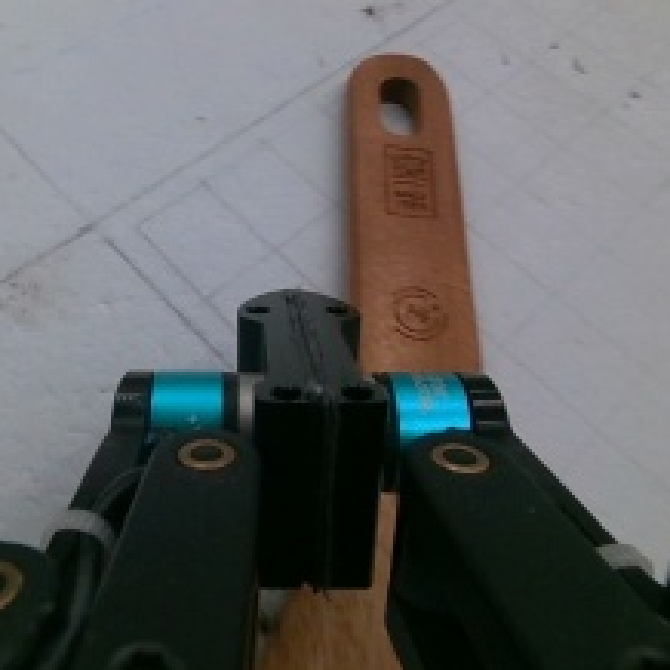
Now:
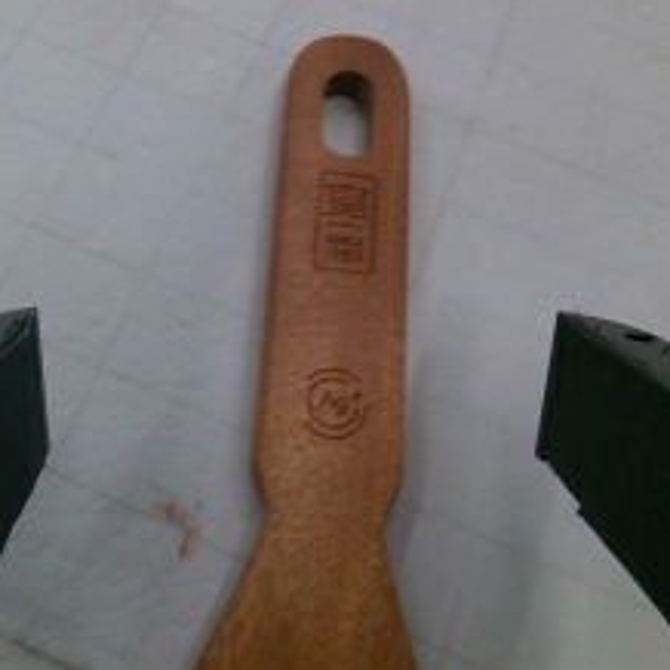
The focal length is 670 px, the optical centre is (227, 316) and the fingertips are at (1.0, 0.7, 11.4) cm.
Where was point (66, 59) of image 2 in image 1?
[516, 121]
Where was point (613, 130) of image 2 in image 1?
out of view
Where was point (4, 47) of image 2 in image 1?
[470, 98]
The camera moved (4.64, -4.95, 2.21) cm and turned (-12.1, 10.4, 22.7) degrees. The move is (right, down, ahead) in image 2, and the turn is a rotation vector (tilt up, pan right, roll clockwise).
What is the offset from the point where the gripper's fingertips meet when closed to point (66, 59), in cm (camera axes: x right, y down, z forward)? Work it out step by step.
Same point in image 1: (516, 121)
Lens distortion: small
With the camera's turn undone = (516, 121) rotated by (12.1, -10.4, -22.7) degrees = (277, -109)
Disparity in x = 277 - 66 = 211 px
Pixels from centre = 277 - 227 = 50 px
Depth = (focal length × move right - pixels from centre × move ahead) / disparity = (670 × 4.64 - 50 × 2.21) / 211 = (3108.8 - 110.5) / 211 = 2998.3 / 211 = 14.2 cm
Right of the camera = (x - centre x) × depth / focal length = (66 - 227) × 14.2 / 670 = -3.4 cm
Down from the camera = (y - centre y) × depth / focal length = (59 - 316) × 14.2 / 670 = -5.4 cm
Offset = (right, down, depth) - fingertips = (-3.4, -5.4, 14.2) - (1.0, 0.7, 11.4) = (-4.4, -6.1, 2.8) cm
Between the fingers? no
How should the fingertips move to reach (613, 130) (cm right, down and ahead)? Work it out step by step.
Same point in image 1: out of view, so can't triangulate
Depth by eye ≈ 14.3 cm
Right of the camera = (x - centre x) × depth / focal length = (613 - 227) × 14.3 / 670 = 8.2 cm
Down from the camera = (y - centre y) × depth / focal length = (130 - 316) × 14.3 / 670 = -4.0 cm
Offset = (right, down, depth) - fingertips = (8.2, -4.0, 14.3) - (1.0, 0.7, 11.4) = (7.2, -4.7, 2.9) cm
Between the fingers? no
